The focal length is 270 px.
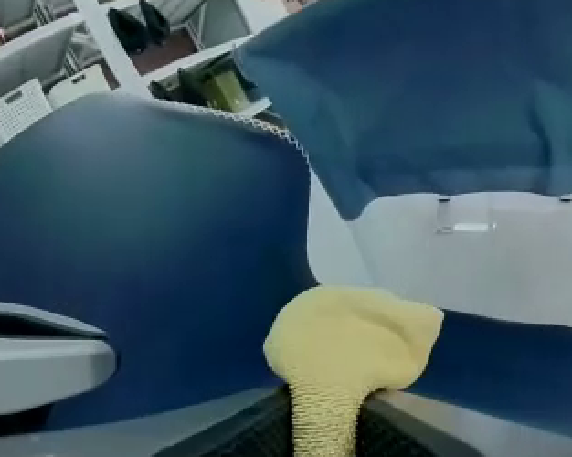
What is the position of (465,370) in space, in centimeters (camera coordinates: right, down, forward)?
(18.7, 15.0, 23.3)

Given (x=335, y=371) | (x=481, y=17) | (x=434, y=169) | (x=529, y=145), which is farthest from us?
(x=434, y=169)

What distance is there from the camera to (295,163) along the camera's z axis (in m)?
0.333

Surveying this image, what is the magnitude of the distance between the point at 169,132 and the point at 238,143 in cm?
7.8

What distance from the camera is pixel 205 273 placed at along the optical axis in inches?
12.02

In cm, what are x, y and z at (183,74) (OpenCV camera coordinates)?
(-57.0, -84.2, 139.5)

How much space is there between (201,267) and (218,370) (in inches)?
4.85

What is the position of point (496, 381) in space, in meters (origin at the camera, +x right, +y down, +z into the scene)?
(0.210, 0.154, 0.206)

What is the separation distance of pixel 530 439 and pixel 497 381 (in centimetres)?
6.7

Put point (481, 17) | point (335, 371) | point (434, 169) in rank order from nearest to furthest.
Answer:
point (335, 371) < point (481, 17) < point (434, 169)

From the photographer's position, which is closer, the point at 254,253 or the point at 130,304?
the point at 130,304

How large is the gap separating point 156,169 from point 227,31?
6.921 ft

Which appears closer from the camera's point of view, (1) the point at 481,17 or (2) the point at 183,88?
(1) the point at 481,17

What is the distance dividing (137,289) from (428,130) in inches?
14.50

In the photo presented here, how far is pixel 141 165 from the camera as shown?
0.911ft

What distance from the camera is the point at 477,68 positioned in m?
0.218

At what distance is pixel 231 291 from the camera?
1.054ft

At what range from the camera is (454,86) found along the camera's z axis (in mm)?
245

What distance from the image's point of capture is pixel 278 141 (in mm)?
319

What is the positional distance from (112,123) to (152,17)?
142.3cm

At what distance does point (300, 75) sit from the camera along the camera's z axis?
13.29 inches

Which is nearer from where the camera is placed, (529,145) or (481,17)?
(481,17)

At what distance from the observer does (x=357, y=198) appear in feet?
1.442
